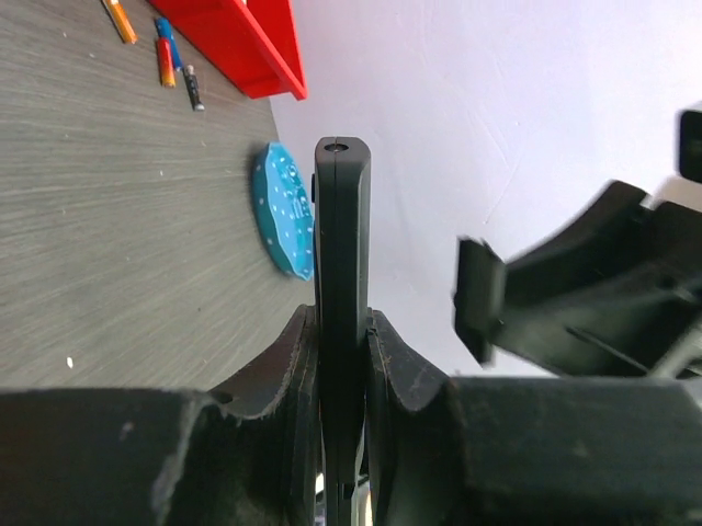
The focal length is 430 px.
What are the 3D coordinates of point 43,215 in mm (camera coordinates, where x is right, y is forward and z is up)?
(-164, 226, 27)

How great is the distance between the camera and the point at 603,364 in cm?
20.7

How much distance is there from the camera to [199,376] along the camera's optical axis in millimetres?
341

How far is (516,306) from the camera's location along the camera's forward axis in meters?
0.23

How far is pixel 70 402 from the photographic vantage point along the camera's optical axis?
0.03 metres

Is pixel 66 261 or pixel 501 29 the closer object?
pixel 66 261

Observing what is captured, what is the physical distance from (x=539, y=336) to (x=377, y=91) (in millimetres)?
593

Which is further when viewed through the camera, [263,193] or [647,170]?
[647,170]

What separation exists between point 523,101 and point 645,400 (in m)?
0.75

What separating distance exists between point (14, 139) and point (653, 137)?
80.5 centimetres

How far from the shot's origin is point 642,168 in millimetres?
685

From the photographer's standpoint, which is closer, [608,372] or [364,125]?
[608,372]

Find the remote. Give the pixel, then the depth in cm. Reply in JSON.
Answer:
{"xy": [341, 251], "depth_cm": 9.7}

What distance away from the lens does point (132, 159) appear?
310mm

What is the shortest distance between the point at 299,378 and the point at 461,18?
0.73 metres

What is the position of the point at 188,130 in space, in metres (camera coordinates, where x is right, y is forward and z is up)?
(-0.154, 0.402, 0.126)

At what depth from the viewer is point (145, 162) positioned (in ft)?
1.07

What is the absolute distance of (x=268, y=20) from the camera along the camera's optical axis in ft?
1.92
